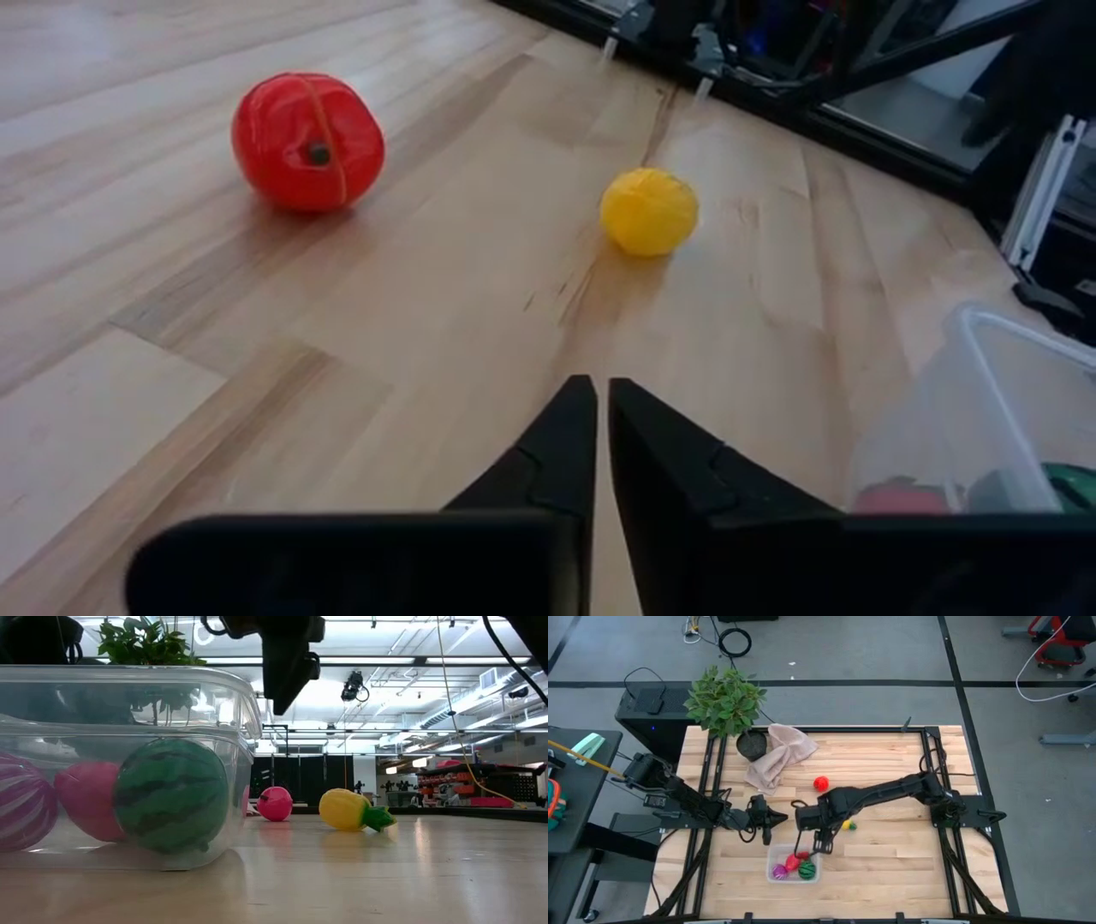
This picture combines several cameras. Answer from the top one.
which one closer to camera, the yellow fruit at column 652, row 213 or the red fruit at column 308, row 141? The red fruit
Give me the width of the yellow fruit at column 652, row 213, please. 2.0 in
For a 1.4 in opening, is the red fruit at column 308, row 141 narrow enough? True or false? False
